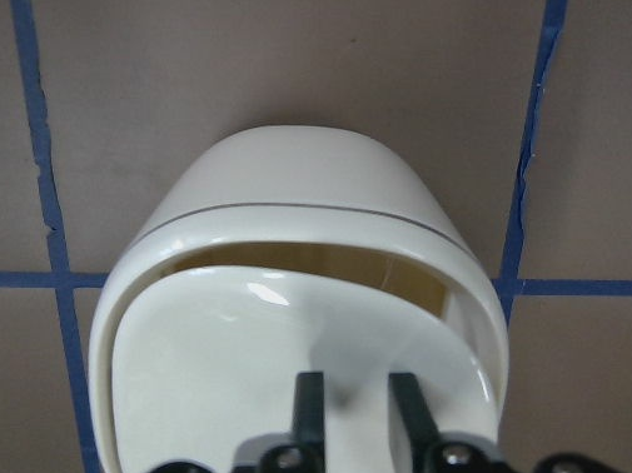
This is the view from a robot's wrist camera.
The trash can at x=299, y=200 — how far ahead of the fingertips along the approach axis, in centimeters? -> Estimated 1.4 cm.
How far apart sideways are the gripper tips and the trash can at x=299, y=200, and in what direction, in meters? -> Something like 0.016 m to the left.
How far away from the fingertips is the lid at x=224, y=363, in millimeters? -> Around 39 mm, I'd say.
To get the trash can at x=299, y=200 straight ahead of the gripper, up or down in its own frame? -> You'd move up.
